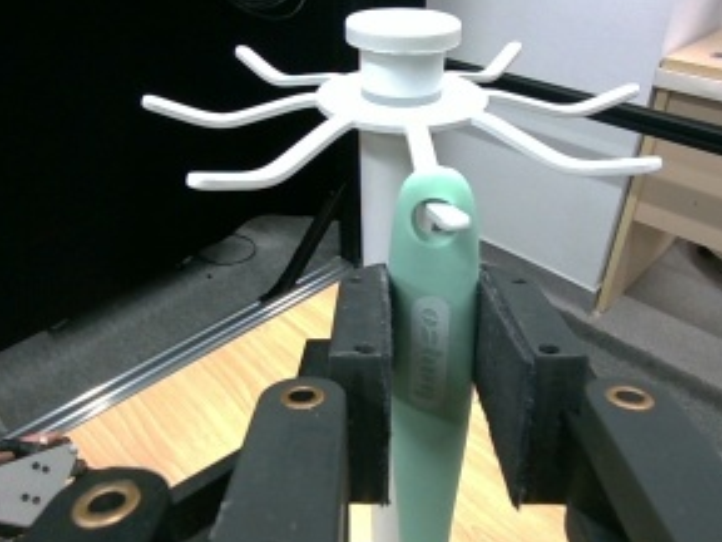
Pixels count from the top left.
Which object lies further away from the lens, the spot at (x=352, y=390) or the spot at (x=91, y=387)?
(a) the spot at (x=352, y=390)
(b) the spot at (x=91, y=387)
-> (b) the spot at (x=91, y=387)
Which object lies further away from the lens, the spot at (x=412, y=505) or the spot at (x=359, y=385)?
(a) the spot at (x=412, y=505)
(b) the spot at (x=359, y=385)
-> (a) the spot at (x=412, y=505)
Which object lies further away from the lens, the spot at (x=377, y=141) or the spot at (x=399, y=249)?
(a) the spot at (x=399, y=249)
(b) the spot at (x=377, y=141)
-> (b) the spot at (x=377, y=141)
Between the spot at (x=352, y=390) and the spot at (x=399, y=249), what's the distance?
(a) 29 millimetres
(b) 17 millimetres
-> (a) 29 millimetres
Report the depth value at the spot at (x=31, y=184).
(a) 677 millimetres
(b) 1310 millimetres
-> (b) 1310 millimetres
